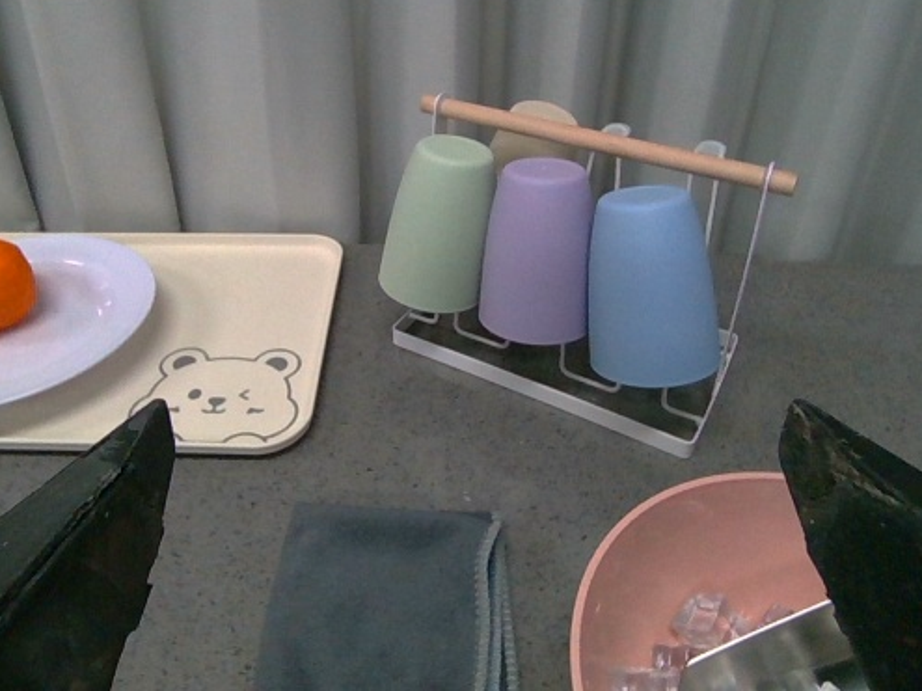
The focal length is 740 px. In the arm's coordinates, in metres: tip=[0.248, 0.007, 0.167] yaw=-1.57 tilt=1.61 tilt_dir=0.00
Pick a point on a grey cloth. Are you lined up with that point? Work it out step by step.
Grey cloth: at (386, 600)
Spot straight below the gripper: below the picture
Error right in the picture ≈ -0.024 m
Error up in the picture ≈ 0.172 m
Picture right, in the arm's axes = (cos(yaw), sin(yaw)) = (cos(-1.57), sin(-1.57)) = (0.001, -1.000)
Picture up, in the arm's axes = (-sin(yaw), cos(yaw)) = (1.000, 0.001)
Move = error right × picture right + error up × picture up = -0.024 × (0.001, -1.000) + 0.172 × (1.000, 0.001) = (0.172, 0.024) m
Goal = tip + move = (0.248, 0.007) + (0.172, 0.024) = (0.420, 0.031) m
Distance to move = √(0.172² + 0.024²) = 0.174 m
Lined up (within 0.02 m)? 0.174 ≥ 0.02, so no
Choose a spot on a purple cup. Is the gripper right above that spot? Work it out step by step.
Purple cup: at (535, 250)
Spot straight below the gripper: below the picture
Error right in the picture ≈ 0.069 m
Error up in the picture ≈ 0.329 m
Picture right, in the arm's axes = (cos(yaw), sin(yaw)) = (cos(-1.57), sin(-1.57)) = (0.001, -1.000)
Picture up, in the arm's axes = (-sin(yaw), cos(yaw)) = (1.000, 0.001)
Move = error right × picture right + error up × picture up = 0.069 × (0.001, -1.000) + 0.329 × (1.000, 0.001) = (0.329, -0.069) m
Goal = tip + move = (0.248, 0.007) + (0.329, -0.069) = (0.577, -0.062) m
Distance to move = √(0.329² + (-0.069)²) = 0.336 m
Lined up (within 0.02 m)? 0.336 ≥ 0.02, so no
